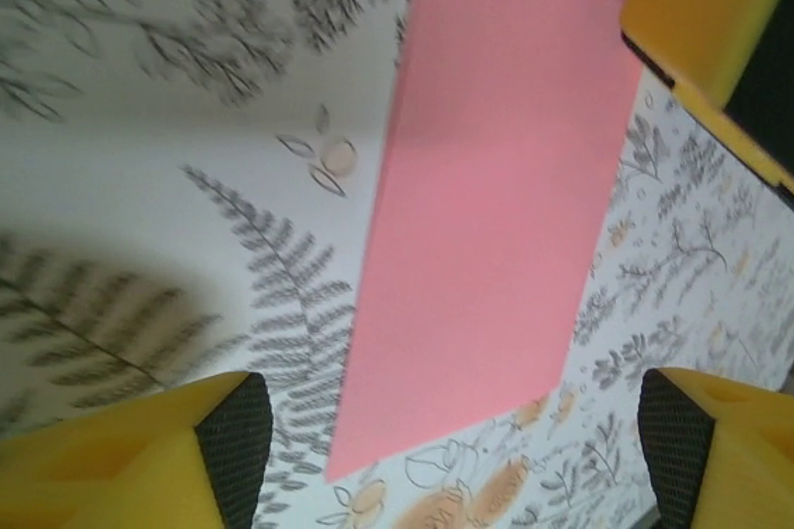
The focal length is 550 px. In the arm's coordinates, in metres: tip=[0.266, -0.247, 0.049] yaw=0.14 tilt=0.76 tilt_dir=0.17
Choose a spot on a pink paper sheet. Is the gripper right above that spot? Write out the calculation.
Pink paper sheet: pixel (515, 90)
Going straight down, the gripper lands at: (338, 304)
Gap right in the picture ≈ 0.054 m
Gap up in the picture ≈ 0.038 m
Picture right, in the arm's axes = (cos(yaw), sin(yaw)) = (cos(0.14), sin(0.14)) = (0.990, 0.140)
Picture up, in the arm's axes = (-sin(yaw), cos(yaw)) = (-0.140, 0.990)
Move = gap right × picture right + gap up × picture up = 0.054 × (0.990, 0.140) + 0.038 × (-0.140, 0.990) = (0.048, 0.045) m
Goal = tip + move = (0.266, -0.247) + (0.048, 0.045) = (0.314, -0.202) m
Length of the move = √(0.048² + 0.045²) = 0.066 m
Lined up (within 0.02 m)? 0.066 ≥ 0.02, so no
